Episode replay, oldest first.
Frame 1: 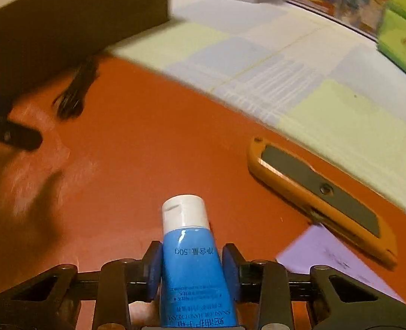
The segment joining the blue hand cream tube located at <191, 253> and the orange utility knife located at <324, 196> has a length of 10.8 cm.
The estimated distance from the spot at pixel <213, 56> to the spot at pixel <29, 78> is 23.5 cm.
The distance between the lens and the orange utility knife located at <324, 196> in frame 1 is 18.2 cm.
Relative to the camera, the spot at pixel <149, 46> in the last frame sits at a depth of 35.4 cm.
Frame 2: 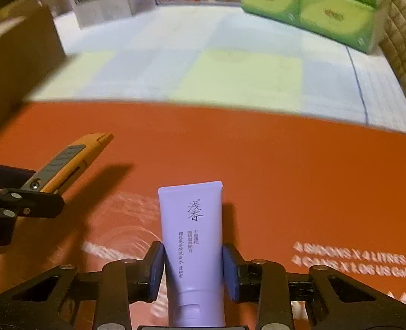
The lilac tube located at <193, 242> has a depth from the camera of 14.2 cm.
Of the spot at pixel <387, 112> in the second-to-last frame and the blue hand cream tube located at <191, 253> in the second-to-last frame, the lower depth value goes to the blue hand cream tube located at <191, 253> in the second-to-last frame.
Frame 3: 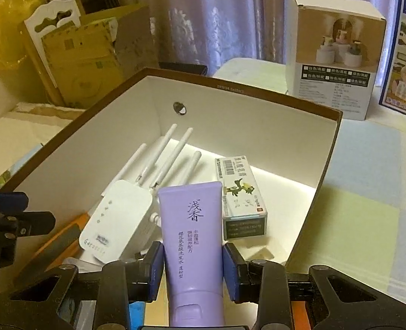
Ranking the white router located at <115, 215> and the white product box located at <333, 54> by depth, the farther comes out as the white product box.
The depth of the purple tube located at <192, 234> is 14.6 cm.
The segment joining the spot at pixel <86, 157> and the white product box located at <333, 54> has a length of 35.7 cm.
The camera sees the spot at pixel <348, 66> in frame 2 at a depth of 34.4 cm.
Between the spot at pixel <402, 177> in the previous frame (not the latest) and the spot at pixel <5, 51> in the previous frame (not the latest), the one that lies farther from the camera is the spot at pixel <5, 51> in the previous frame (not the latest).
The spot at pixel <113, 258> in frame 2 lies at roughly 19.7 cm from the camera.
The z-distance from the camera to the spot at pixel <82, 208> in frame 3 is 32.0 cm.
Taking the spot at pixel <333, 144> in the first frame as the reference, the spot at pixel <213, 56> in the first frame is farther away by 9.6 cm.
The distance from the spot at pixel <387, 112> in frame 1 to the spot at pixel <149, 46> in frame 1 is 31.3 cm.
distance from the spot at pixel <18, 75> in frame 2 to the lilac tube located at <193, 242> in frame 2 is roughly 40.7 cm
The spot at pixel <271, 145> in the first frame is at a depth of 21.3 cm.
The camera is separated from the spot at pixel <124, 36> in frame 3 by 91.1 cm.
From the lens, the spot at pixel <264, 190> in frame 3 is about 33.5 cm away.
